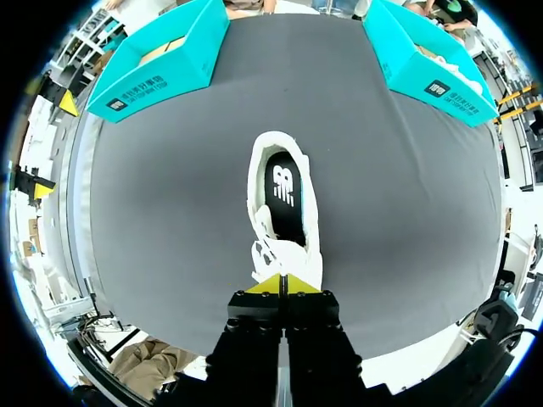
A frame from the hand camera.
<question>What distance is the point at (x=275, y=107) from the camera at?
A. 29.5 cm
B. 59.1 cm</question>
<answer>A.</answer>
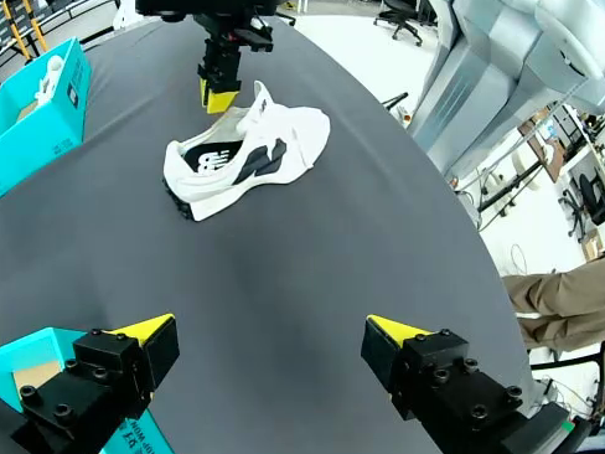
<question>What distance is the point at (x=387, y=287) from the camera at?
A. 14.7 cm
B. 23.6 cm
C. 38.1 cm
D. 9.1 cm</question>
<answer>C.</answer>
